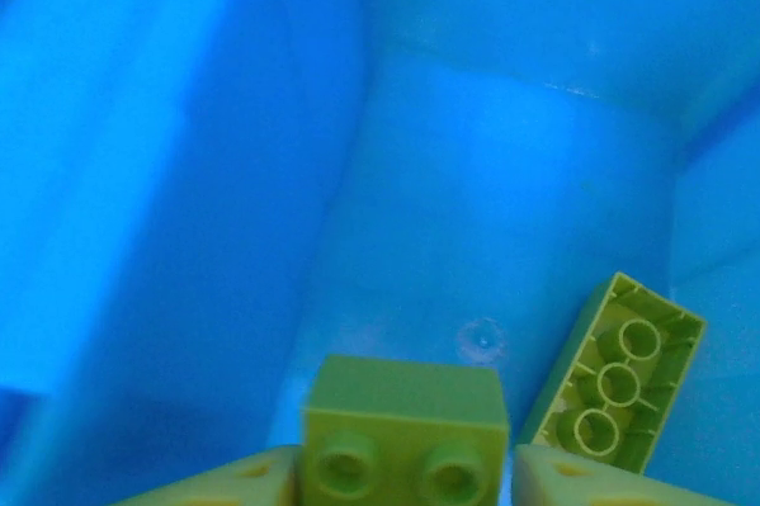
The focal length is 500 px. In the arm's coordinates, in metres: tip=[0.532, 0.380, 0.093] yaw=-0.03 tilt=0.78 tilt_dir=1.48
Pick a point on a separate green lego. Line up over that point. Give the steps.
Separate green lego: pixel (407, 438)
Going straight down, the gripper lands at: (410, 469)
Offset right in the image: about -0.001 m
Offset up in the image: about 0.005 m
Image right, in the arm's axes = (cos(yaw), sin(yaw)) = (cos(-0.03), sin(-0.03)) = (1.000, -0.030)
Image up, in the arm's axes = (-sin(yaw), cos(yaw)) = (0.030, 1.000)
Move = offset right * image right + offset up * image up = -0.001 * (1.000, -0.030) + 0.005 * (0.030, 1.000) = (-0.001, 0.005) m
Goal = tip + move = (0.532, 0.380) + (-0.001, 0.005) = (0.531, 0.385) m
Length of the move = sqrt((-0.001)^2 + 0.005^2) = 0.005 m
Lined up already (within 0.02 m)? 0.005 < 0.02, so yes
